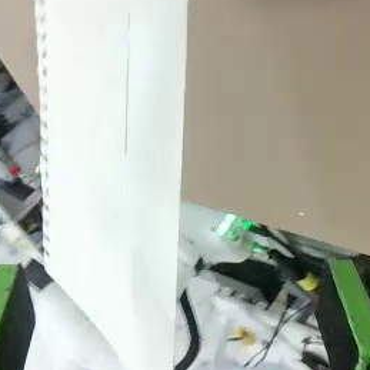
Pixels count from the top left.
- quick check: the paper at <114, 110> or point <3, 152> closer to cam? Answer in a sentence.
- Comparing the paper at <114, 110> and point <3, 152>, the smaller distance from the camera belongs to the paper at <114, 110>.
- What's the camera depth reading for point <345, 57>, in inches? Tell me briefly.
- The camera sees point <345, 57> at a depth of 13.6 inches.
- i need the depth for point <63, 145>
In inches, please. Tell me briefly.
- Point <63, 145> appears at a camera distance of 9.3 inches.
